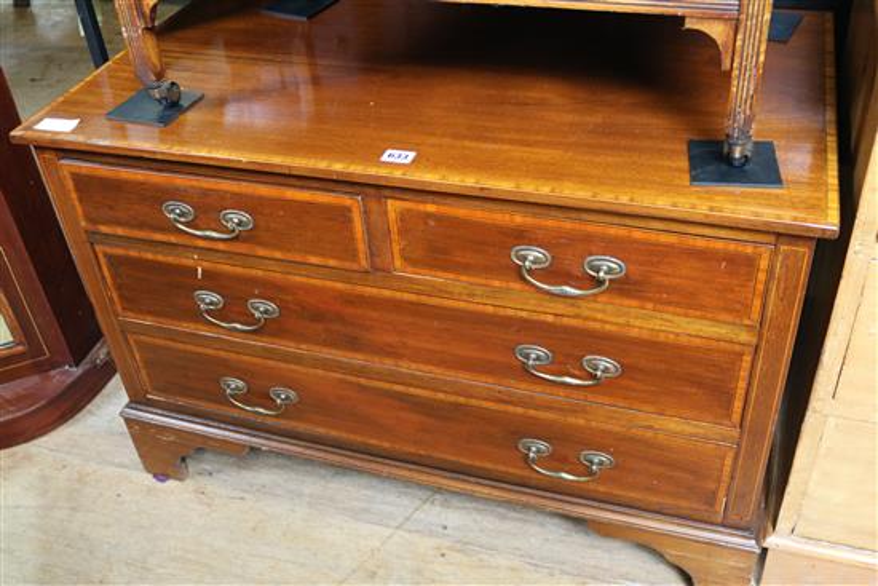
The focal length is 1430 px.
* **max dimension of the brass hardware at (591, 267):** 0.12m
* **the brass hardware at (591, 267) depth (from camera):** 1.60m
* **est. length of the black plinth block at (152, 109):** 0.12m
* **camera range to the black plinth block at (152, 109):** 1.76m
